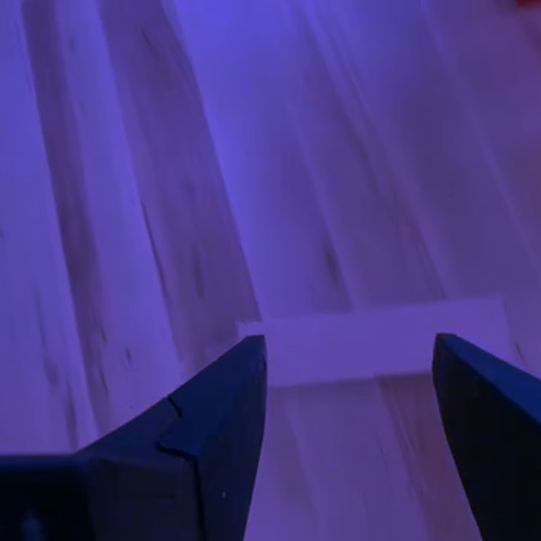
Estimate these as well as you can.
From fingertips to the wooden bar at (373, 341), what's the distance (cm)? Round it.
Approximately 13 cm

